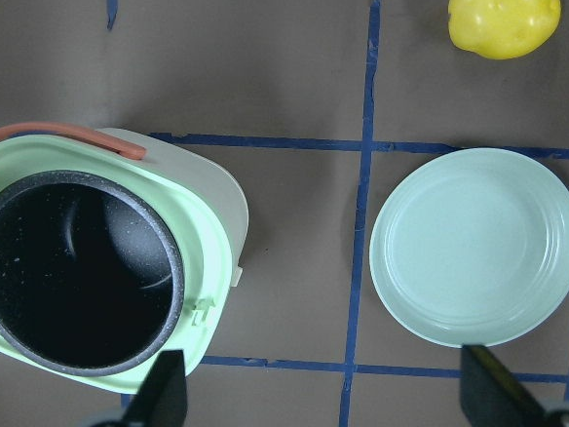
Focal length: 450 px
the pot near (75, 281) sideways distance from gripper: Left: 186 millimetres
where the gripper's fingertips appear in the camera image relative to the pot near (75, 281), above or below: Below
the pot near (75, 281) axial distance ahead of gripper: 209 millimetres
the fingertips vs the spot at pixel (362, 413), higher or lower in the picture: Higher
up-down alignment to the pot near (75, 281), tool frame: Down: 38 millimetres
